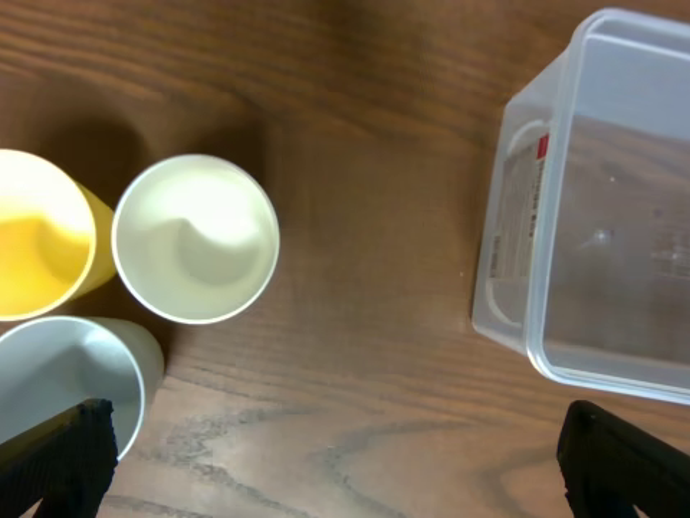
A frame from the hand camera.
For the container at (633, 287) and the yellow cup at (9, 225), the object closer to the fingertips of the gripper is the yellow cup.
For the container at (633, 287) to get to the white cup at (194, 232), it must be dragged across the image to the left.
